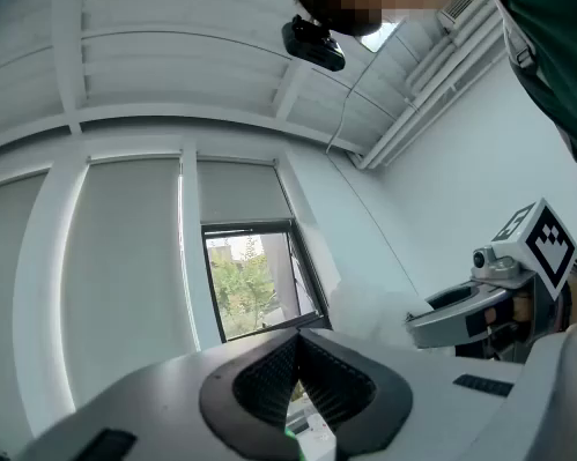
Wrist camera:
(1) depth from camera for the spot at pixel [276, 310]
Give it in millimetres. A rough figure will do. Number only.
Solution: 1153
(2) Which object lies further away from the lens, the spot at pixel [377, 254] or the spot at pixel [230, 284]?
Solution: spot at pixel [377, 254]
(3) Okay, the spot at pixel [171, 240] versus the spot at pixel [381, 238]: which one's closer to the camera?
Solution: spot at pixel [171, 240]
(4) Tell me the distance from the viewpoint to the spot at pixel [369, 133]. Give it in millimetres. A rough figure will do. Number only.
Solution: 2014
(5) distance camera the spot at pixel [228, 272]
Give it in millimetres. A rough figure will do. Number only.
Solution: 1131
